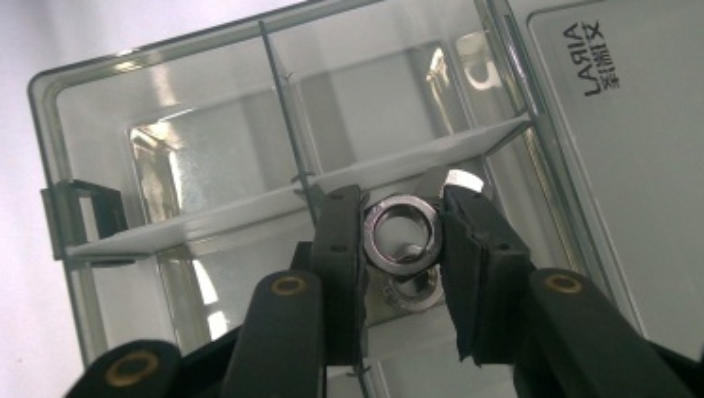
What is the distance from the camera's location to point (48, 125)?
0.114 meters

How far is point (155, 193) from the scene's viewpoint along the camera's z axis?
0.501 feet

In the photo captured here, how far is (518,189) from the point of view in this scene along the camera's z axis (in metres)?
0.148

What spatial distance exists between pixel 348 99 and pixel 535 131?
70 millimetres

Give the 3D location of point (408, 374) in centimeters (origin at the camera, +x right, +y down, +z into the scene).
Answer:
(2.0, 6.1, 14.3)

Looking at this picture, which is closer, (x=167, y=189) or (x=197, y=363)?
(x=197, y=363)

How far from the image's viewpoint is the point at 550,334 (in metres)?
0.058

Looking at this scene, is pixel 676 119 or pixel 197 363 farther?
pixel 676 119

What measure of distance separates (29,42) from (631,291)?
0.243 meters

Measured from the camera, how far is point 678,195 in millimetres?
145

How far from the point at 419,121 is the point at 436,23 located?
0.132ft

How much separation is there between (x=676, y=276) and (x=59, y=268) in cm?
22.2

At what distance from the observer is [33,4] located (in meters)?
0.162

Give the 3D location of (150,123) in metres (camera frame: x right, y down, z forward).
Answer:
(-0.075, -0.028, 0.156)

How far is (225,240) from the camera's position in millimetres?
150

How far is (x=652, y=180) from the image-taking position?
14.3cm

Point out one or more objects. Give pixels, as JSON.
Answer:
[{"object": "metal ring", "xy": [401, 232]}]

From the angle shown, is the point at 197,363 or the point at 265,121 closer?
the point at 197,363
